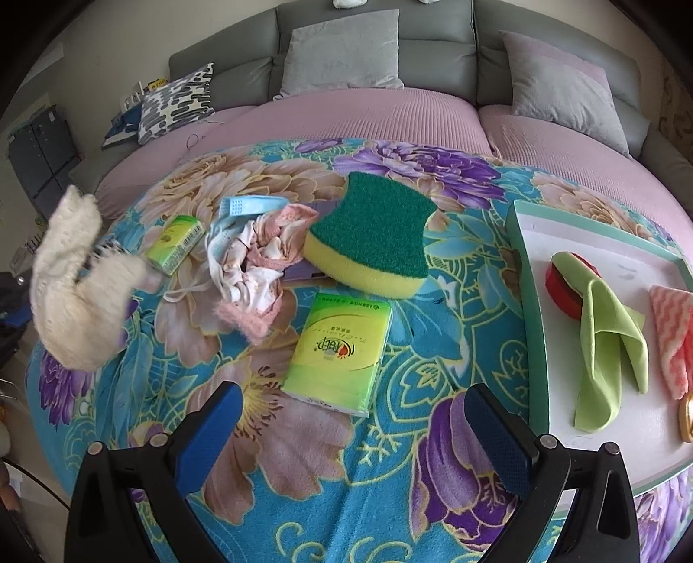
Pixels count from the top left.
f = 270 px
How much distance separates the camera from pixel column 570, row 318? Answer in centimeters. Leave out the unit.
14.9

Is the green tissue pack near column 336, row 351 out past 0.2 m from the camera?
No

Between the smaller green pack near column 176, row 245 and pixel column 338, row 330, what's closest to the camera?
pixel column 338, row 330

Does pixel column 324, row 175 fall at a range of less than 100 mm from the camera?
No

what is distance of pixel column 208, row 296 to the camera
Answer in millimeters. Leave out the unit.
201

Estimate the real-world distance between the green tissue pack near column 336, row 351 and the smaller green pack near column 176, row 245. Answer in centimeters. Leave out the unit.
20.1

